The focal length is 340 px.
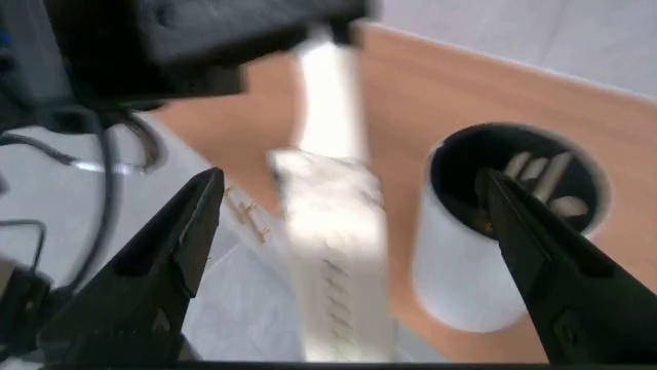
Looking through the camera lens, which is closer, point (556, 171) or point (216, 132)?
point (556, 171)

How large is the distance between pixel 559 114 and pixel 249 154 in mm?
567

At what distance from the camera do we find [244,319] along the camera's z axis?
1.259 meters

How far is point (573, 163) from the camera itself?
0.289 m

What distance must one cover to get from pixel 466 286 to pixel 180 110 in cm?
76.1

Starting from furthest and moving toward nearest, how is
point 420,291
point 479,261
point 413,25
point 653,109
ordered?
point 413,25, point 653,109, point 420,291, point 479,261

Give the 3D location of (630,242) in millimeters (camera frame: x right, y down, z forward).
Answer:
(377, 73, 413)

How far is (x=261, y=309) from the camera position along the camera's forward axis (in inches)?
49.85

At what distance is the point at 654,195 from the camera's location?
45.0cm

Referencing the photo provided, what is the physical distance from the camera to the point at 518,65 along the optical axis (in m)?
0.667

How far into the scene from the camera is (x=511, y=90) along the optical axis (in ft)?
2.133

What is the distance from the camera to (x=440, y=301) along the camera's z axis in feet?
1.169

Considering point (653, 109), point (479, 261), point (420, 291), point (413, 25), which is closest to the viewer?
point (479, 261)

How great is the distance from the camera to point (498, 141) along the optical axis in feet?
1.057

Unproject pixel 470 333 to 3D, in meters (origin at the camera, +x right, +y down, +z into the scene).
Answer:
(0.161, 0.168, 0.373)

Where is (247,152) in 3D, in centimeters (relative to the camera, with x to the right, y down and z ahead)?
(-15.7, -6.1, 66.4)

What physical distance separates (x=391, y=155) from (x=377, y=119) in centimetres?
10.8

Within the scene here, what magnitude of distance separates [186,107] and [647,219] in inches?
35.06

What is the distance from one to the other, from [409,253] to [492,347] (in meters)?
0.142

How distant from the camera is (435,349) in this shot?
36.9cm

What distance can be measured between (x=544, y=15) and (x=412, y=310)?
55.3 cm

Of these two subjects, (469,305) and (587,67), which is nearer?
(469,305)
